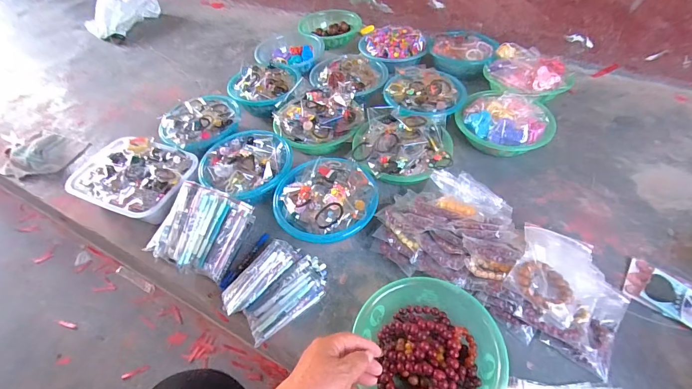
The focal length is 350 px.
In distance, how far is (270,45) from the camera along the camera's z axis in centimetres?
125.7

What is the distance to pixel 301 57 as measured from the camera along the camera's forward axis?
121.9cm

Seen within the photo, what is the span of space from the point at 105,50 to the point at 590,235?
1.77 metres

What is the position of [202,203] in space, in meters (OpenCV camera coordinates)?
(-0.286, 0.018, 0.699)

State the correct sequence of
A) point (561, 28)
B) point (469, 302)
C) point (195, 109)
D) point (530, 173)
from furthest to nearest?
point (561, 28), point (195, 109), point (530, 173), point (469, 302)

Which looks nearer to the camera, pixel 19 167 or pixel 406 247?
pixel 406 247

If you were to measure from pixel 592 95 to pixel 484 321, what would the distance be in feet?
2.89

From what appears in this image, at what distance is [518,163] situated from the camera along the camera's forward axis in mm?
894

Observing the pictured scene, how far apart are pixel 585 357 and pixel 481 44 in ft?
3.12

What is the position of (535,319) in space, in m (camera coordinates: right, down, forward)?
(0.322, 0.213, 0.596)

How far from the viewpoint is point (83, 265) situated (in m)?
0.99

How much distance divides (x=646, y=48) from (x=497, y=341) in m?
1.07

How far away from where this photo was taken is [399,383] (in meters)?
0.57

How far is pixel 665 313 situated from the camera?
0.62 meters

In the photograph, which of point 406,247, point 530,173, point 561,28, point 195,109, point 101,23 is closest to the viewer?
point 406,247

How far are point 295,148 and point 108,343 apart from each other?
25.44 inches

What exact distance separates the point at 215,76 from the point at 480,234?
1059 mm

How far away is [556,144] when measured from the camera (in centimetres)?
93.7

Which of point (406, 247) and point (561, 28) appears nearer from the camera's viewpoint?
point (406, 247)

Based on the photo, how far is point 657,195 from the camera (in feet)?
2.60

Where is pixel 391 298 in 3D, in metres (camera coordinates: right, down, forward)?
(0.083, 0.190, 0.638)

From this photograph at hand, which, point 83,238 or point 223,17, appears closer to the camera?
point 83,238

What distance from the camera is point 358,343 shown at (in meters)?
0.39
